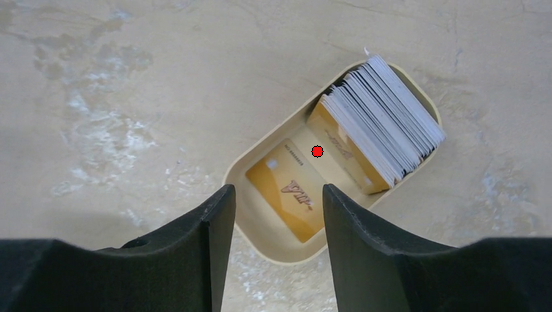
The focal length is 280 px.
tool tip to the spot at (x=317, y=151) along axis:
9.7 centimetres
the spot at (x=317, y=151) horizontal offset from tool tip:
right 3.7 centimetres
